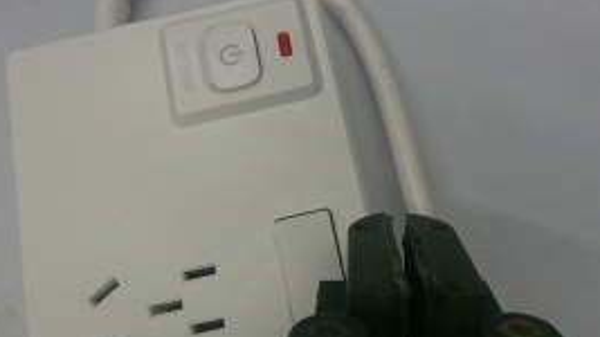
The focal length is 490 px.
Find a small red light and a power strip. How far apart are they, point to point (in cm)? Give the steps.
Small red light: pixel (284, 37), depth ~ 12.1 cm
Power strip: pixel (192, 198), depth ~ 11.7 cm
Difference across the image ~ 4.6 cm
Depth difference = 12.1 - 11.7 = 0.4 cm
Straight-line distance = sqrt(difference across the image**2 + depth difference**2) = sqrt(4.6**2 + 0.4**2) = 4.6 cm
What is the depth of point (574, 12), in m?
0.145
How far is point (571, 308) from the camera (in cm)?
13.0
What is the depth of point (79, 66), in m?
0.126
